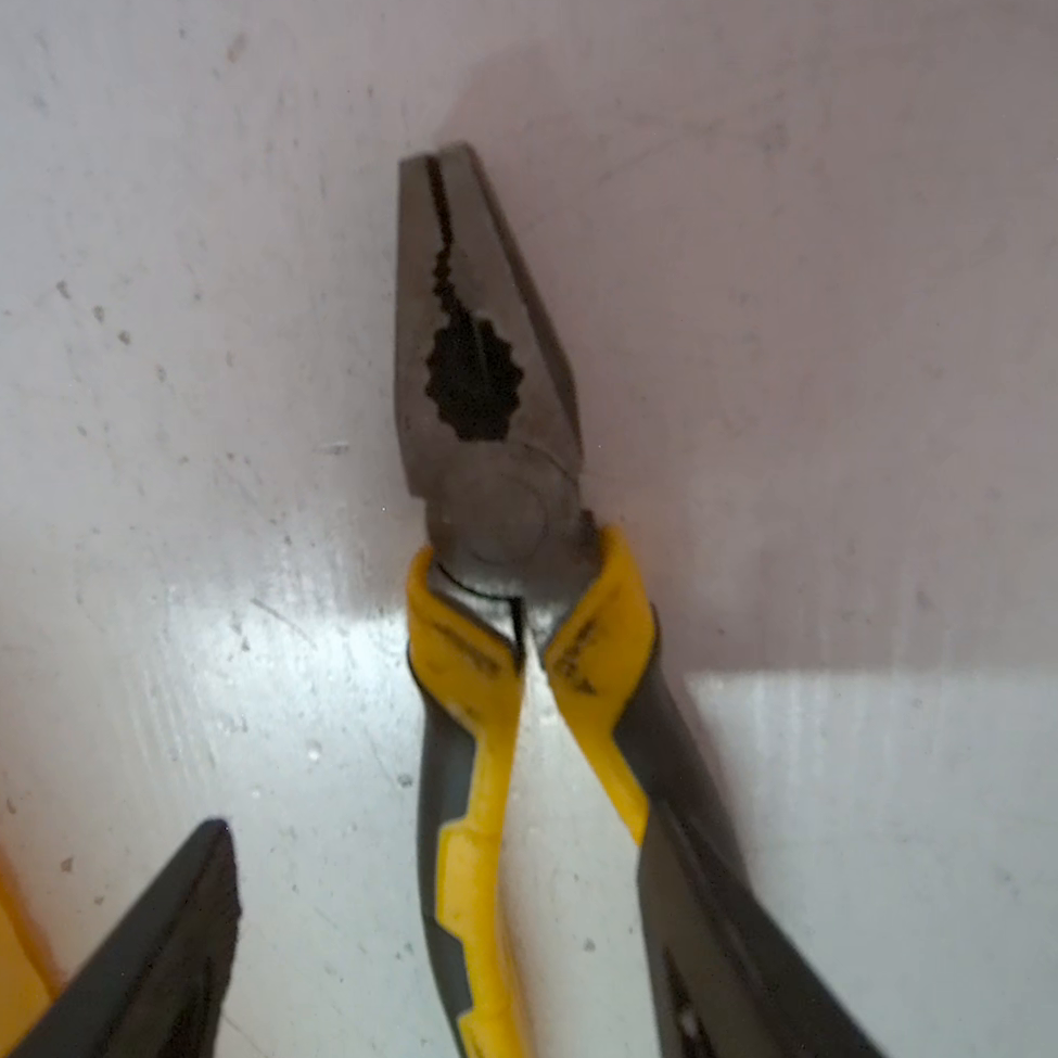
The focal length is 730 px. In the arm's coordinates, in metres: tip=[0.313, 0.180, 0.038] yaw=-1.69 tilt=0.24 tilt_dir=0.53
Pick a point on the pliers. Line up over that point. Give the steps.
Pliers: at (524, 582)
Going straight down, the gripper lands at: (472, 795)
Offset right in the image ≈ 0.006 m
Offset up in the image ≈ 0.033 m
Image right, in the arm's axes = (cos(yaw), sin(yaw)) = (cos(-1.69), sin(-1.69)) = (-0.119, -0.993)
Image up, in the arm's axes = (-sin(yaw), cos(yaw)) = (0.993, -0.119)
Move = offset right × image right + offset up × image up = 0.006 × (-0.119, -0.993) + 0.033 × (0.993, -0.119) = (0.032, -0.010) m
Goal = tip + move = (0.313, 0.180) + (0.032, -0.010) = (0.345, 0.170) m
Distance to move = √(0.032² + (-0.010)²) = 0.034 m
Lined up to begin with (within 0.02 m)? 0.034 ≥ 0.02, so no
